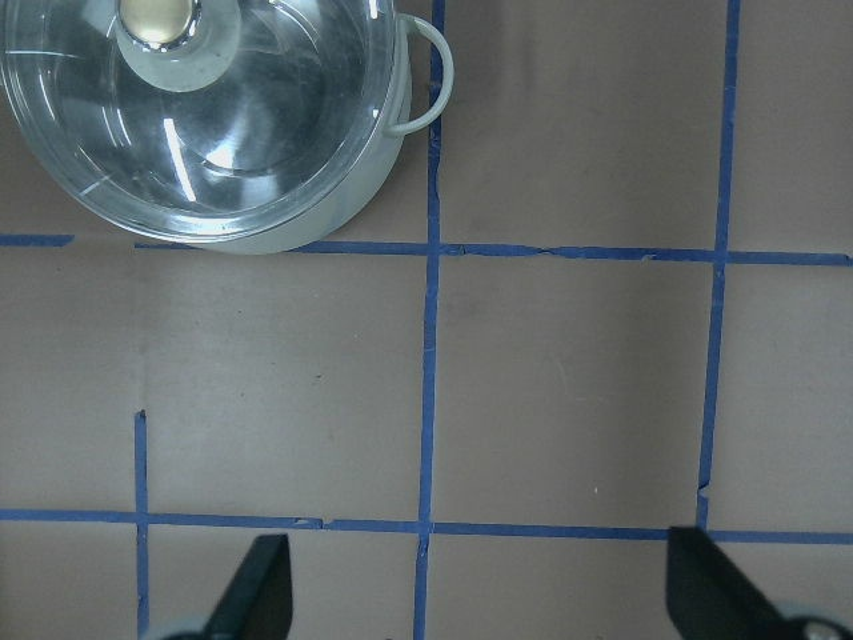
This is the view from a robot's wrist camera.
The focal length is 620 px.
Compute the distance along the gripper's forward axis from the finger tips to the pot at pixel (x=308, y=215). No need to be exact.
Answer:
Approx. 0.25 metres.
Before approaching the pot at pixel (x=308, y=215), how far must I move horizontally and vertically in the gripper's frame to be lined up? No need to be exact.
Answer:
0.09 metres left / 0.10 metres up.
